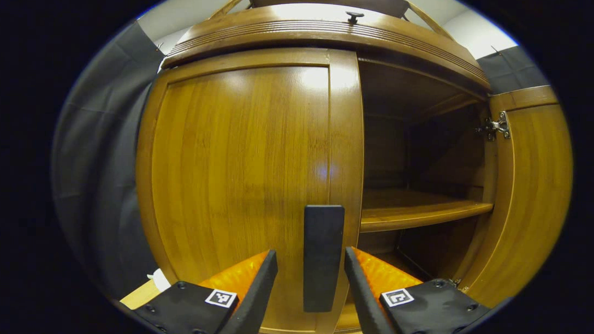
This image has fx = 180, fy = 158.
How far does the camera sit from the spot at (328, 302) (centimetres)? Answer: 12.2
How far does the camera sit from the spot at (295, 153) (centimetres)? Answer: 15.8
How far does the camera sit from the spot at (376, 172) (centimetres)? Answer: 49.9
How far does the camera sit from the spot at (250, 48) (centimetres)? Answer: 16.2
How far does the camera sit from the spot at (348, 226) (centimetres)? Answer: 15.4
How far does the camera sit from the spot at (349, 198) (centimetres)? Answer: 15.5
